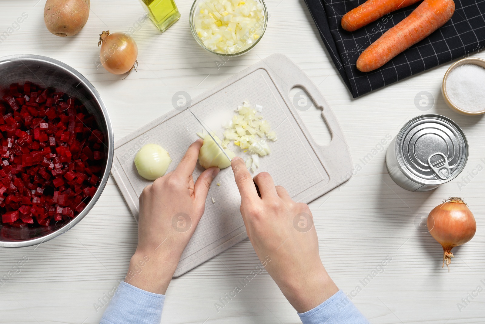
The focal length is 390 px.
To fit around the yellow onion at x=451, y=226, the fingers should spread 59 millimetres.
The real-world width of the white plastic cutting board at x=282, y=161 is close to 193 millimetres.
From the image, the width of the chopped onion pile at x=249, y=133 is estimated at 65 millimetres.
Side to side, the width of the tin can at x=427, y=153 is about 82 millimetres.
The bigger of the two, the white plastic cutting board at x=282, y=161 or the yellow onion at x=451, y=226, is the white plastic cutting board.
